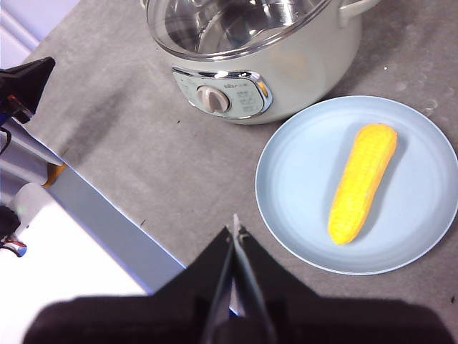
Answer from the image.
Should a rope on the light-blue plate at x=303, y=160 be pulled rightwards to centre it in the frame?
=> no
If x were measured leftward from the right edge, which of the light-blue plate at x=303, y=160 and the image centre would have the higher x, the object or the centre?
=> the centre
